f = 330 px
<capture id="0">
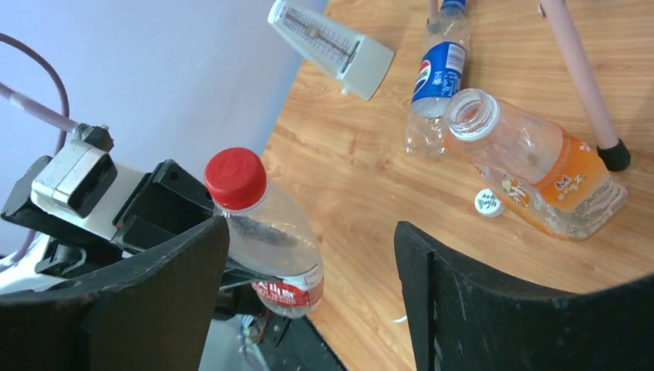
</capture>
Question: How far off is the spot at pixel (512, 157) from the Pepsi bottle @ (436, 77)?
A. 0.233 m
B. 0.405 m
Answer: A. 0.233 m

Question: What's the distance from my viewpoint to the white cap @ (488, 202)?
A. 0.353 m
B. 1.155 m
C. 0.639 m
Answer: A. 0.353 m

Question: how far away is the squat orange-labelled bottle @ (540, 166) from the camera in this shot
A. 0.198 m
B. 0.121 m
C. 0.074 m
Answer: A. 0.198 m

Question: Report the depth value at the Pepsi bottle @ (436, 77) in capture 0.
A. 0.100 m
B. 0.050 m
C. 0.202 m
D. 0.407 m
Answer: D. 0.407 m

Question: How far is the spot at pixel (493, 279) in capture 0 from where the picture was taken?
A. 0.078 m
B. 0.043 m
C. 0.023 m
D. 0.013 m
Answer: A. 0.078 m

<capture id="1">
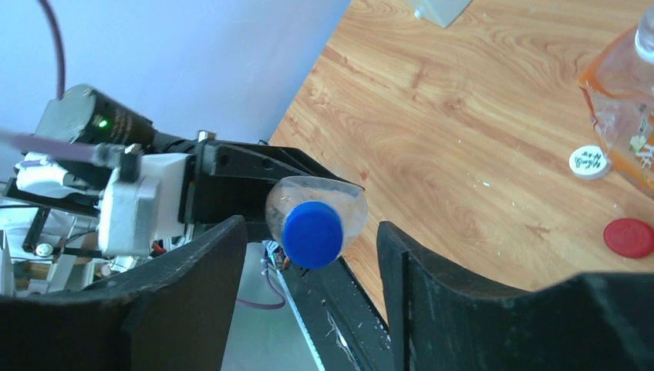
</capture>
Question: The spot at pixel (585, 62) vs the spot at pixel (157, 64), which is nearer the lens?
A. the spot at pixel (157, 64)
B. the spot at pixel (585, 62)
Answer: B. the spot at pixel (585, 62)

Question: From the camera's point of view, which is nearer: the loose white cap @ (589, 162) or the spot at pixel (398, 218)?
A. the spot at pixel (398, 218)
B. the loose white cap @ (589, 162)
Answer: B. the loose white cap @ (589, 162)

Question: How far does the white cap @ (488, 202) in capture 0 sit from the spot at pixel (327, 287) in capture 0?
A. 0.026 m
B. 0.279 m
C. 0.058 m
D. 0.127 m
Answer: B. 0.279 m

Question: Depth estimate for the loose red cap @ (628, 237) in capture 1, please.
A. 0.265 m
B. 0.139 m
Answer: A. 0.265 m

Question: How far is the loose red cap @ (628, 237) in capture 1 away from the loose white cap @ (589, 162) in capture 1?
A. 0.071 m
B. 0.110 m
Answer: A. 0.071 m

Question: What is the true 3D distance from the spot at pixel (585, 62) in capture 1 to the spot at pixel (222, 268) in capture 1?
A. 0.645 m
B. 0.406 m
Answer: B. 0.406 m

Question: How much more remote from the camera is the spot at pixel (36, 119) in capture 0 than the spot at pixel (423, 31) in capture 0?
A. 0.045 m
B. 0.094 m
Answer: B. 0.094 m

